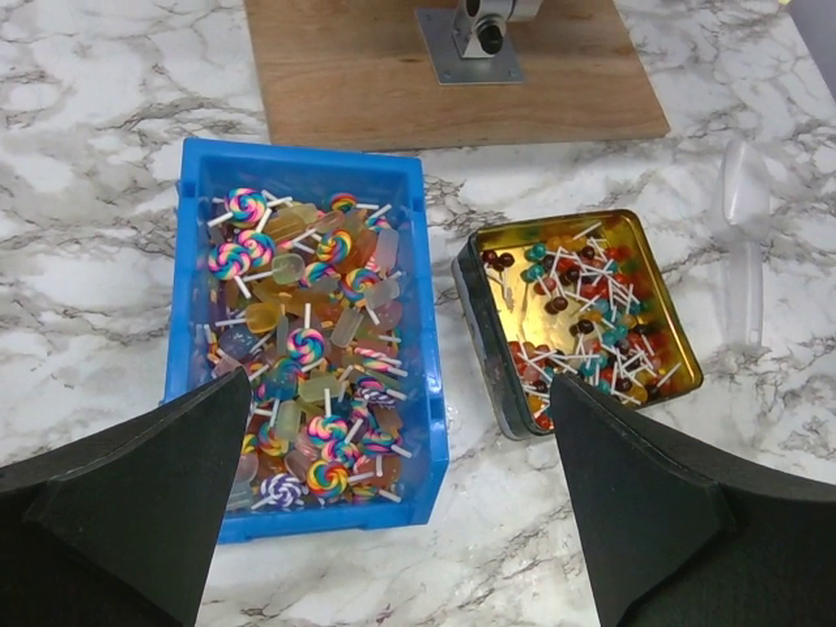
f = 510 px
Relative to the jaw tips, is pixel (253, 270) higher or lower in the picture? Higher
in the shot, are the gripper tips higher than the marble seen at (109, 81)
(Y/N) N
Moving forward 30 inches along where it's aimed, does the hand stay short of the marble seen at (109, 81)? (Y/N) N
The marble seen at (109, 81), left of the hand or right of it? Left
